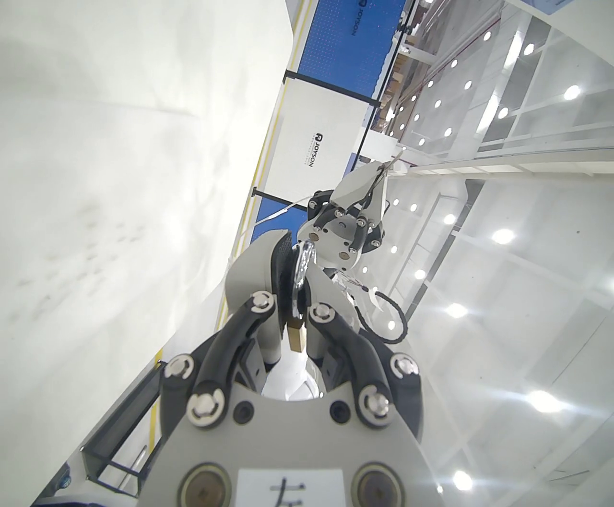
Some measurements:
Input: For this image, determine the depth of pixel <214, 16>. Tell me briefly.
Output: From where the picture was taken, pixel <214, 16> is about 20 centimeters away.
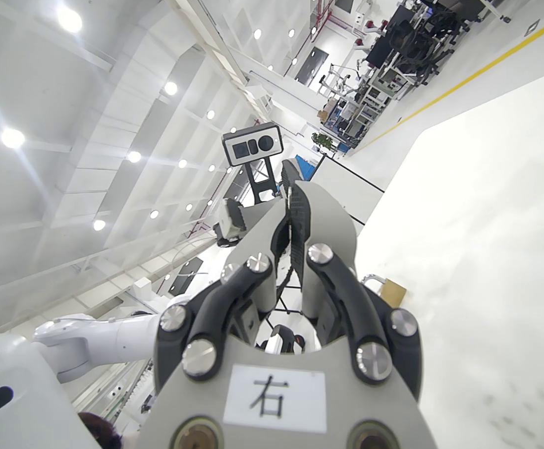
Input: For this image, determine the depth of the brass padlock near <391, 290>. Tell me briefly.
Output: From where the picture was taken, the brass padlock near <391, 290> is about 36 centimeters away.
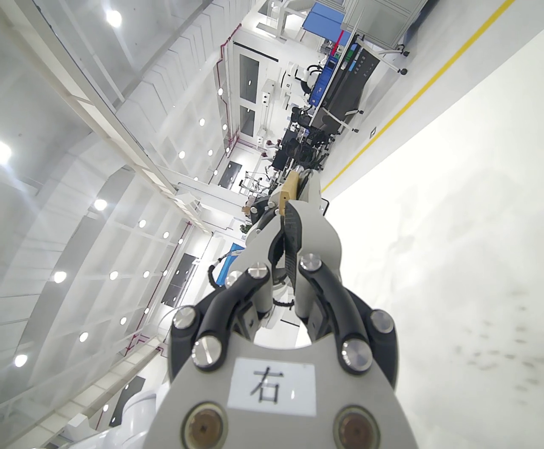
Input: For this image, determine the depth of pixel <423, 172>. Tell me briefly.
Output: From where the picture was taken, pixel <423, 172> is about 34 centimeters away.
